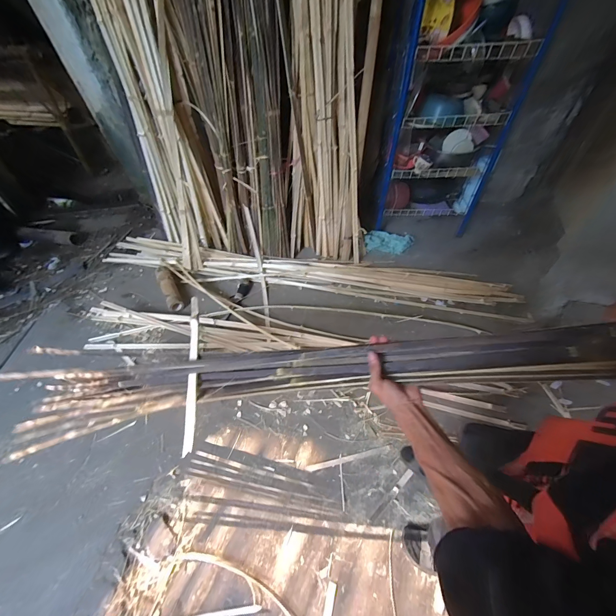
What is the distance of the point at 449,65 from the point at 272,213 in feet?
3.292

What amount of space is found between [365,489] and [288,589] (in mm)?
366

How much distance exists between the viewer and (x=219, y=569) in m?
0.912

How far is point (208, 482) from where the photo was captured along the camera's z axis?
1062 millimetres

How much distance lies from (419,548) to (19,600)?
121.0cm

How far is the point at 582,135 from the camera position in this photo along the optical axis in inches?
66.91

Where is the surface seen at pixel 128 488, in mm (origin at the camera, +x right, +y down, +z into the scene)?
(-647, 653, 1056)

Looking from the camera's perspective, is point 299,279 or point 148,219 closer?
point 299,279

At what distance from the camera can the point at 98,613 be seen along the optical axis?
856mm

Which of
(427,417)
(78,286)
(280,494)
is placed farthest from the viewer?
(78,286)

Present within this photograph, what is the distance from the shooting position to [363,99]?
50.66 inches

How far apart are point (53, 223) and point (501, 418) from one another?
2870mm

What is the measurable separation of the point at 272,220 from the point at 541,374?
141.5 cm

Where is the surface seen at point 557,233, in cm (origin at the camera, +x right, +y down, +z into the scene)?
(146.1, -43.6, 171.2)

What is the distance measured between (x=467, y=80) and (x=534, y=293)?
3.354 ft

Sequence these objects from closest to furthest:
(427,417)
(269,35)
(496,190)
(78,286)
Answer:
(427,417)
(269,35)
(78,286)
(496,190)

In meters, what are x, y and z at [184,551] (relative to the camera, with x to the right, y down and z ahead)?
(-0.399, 0.786, 0.945)

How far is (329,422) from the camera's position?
3.855ft

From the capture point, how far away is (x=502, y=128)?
5.191ft

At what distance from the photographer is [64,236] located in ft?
6.413

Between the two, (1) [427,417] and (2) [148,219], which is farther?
(2) [148,219]

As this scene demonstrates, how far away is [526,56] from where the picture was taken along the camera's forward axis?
116.6cm

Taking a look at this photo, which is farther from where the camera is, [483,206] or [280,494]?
[483,206]
